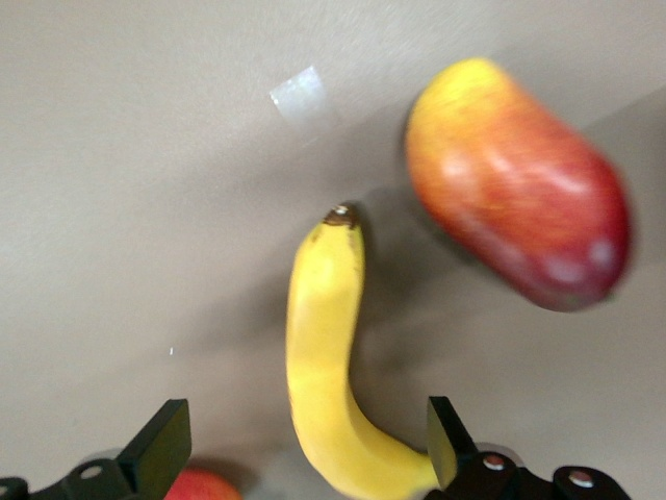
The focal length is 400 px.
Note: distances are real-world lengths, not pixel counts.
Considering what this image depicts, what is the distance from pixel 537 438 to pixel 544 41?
225mm

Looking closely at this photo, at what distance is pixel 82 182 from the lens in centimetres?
20.6

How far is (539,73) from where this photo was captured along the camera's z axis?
0.181 meters

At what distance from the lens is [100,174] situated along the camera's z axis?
205mm

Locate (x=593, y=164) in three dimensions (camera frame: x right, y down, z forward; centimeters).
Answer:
(9.6, -3.4, 14.9)

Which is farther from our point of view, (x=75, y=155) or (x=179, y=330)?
(x=179, y=330)

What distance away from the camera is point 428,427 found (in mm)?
148

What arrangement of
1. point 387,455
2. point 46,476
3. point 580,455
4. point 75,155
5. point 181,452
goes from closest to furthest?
point 181,452 → point 75,155 → point 387,455 → point 580,455 → point 46,476

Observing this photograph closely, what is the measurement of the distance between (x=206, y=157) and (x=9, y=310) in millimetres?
155

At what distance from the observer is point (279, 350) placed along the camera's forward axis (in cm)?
23.7

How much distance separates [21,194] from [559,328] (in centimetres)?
30.0

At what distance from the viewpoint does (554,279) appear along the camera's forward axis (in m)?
0.158

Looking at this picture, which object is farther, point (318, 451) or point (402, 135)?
point (318, 451)

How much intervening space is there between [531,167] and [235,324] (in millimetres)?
171

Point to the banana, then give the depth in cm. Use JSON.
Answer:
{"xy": [332, 366], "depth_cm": 20.4}

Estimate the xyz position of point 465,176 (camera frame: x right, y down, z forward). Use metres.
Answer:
(0.049, -0.029, 0.152)

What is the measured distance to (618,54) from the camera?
6.97 inches

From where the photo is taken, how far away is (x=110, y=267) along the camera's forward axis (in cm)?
22.3
